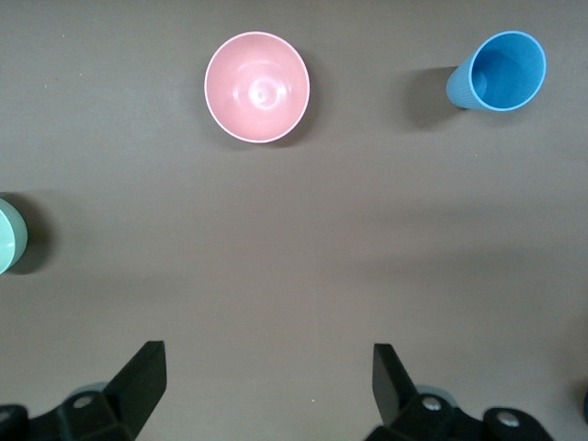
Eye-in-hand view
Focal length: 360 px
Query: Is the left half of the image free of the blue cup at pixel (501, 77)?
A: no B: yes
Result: B: yes
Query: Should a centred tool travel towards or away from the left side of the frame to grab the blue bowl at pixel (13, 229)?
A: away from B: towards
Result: B: towards
